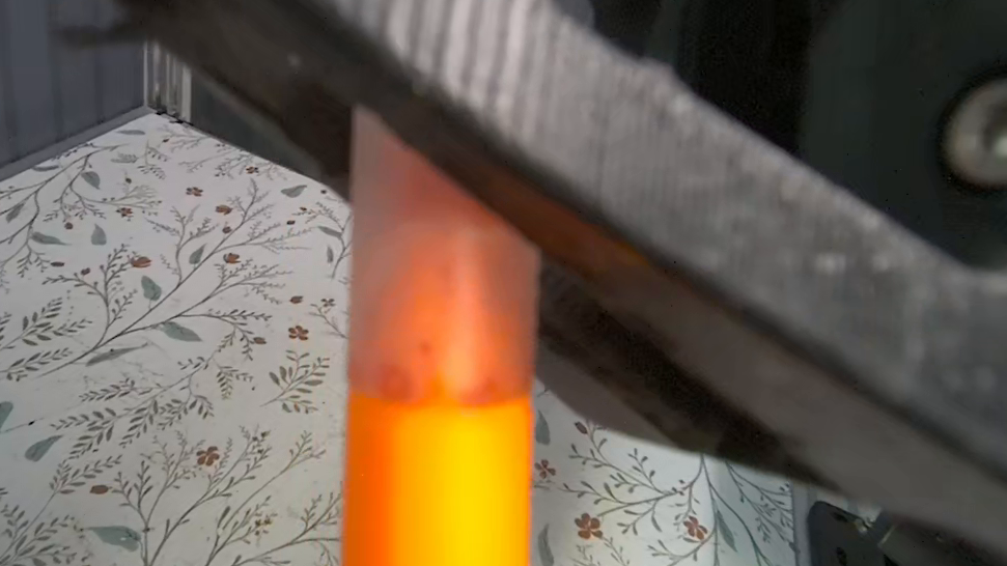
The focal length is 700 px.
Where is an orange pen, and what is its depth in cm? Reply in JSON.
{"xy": [408, 412], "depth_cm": 5.2}
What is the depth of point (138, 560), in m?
0.383
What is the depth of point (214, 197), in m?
0.684
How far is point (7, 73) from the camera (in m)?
0.658
